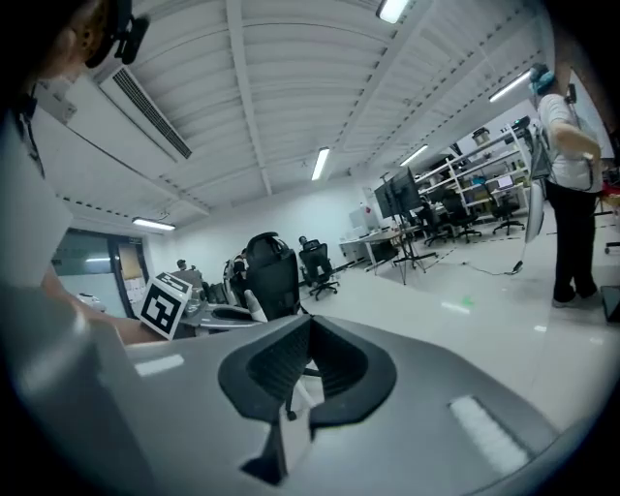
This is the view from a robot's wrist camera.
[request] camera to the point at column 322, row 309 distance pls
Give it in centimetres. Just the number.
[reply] 209.9
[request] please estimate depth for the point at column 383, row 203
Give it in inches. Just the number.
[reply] 112.2
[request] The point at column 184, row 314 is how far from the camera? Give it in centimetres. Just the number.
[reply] 16.5
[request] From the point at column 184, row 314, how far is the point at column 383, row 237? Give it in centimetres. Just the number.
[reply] 235.5
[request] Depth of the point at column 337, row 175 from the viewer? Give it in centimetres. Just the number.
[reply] 429.5
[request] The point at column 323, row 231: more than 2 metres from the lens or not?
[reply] Yes.
